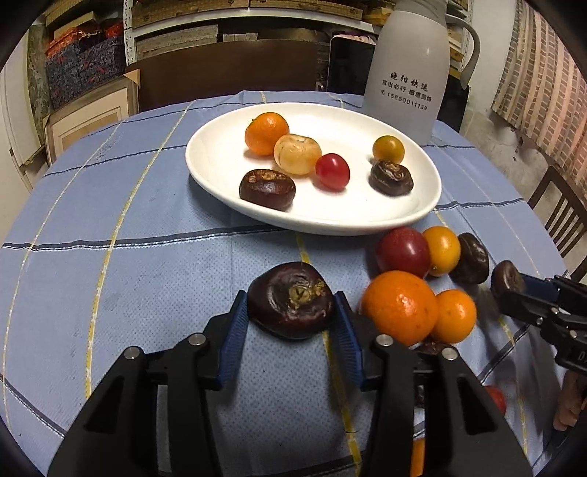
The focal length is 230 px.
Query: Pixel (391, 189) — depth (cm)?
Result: 19 cm
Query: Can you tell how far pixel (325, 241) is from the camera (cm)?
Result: 17 cm
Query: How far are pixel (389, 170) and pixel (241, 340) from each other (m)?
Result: 0.19 m
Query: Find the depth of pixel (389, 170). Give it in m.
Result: 0.19 m
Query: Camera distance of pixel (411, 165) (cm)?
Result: 22 cm
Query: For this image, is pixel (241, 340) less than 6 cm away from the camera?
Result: no
